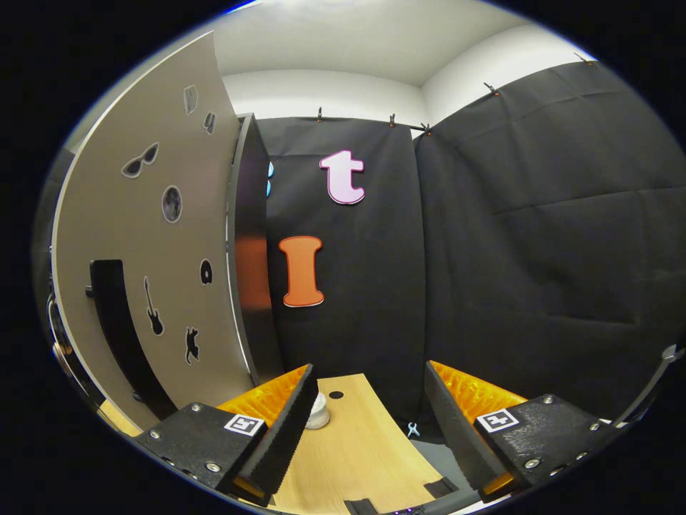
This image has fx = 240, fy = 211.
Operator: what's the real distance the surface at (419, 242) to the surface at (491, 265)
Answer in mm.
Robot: Roughly 371 millimeters
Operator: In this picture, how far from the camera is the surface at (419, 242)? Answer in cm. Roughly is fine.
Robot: Roughly 99 centimeters
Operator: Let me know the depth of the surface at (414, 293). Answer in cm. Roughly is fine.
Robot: Roughly 99 centimeters
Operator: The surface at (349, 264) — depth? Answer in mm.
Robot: Roughly 944 millimeters
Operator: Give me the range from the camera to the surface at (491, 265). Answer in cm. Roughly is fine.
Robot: Roughly 69 centimeters
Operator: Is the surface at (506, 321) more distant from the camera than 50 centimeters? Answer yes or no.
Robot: Yes
